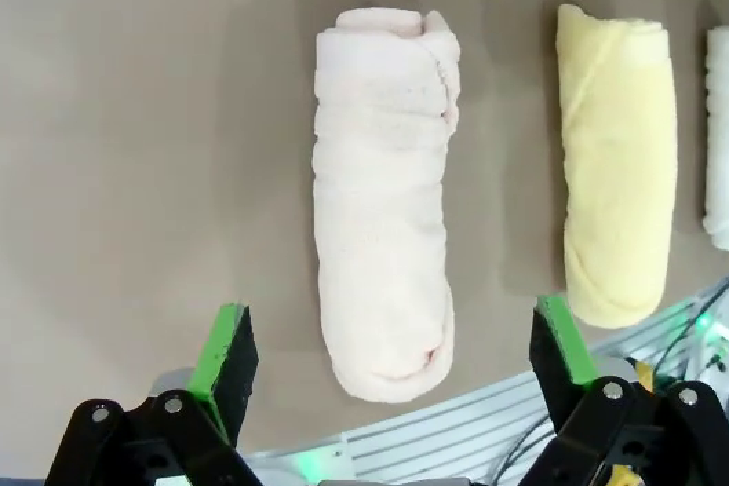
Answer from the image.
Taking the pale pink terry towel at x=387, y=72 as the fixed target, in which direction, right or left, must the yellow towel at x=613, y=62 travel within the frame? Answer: left
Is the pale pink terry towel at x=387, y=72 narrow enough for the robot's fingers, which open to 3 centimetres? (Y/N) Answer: N.
